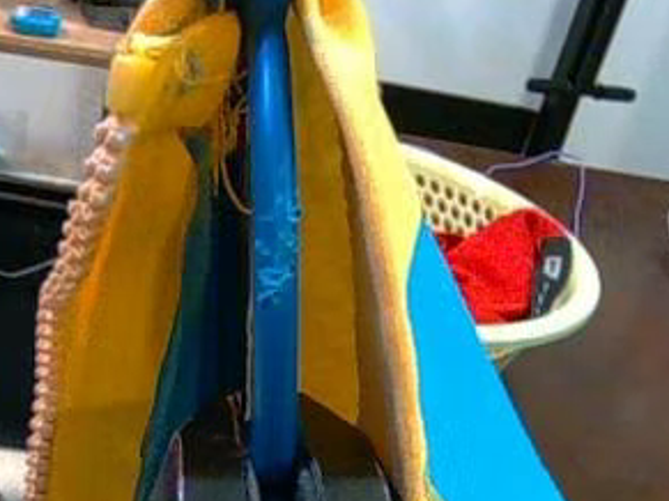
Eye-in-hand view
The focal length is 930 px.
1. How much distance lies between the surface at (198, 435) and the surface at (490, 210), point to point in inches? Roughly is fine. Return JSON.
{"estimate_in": 23}
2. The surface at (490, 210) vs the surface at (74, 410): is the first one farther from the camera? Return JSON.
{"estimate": true}
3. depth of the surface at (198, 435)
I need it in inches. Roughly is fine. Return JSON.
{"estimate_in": 4}
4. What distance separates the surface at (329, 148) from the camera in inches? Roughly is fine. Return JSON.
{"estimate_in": 4}
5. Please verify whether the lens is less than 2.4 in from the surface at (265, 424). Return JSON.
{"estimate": false}
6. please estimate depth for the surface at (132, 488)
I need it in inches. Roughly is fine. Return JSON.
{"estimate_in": 4}
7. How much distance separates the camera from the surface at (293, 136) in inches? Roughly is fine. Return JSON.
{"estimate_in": 4}
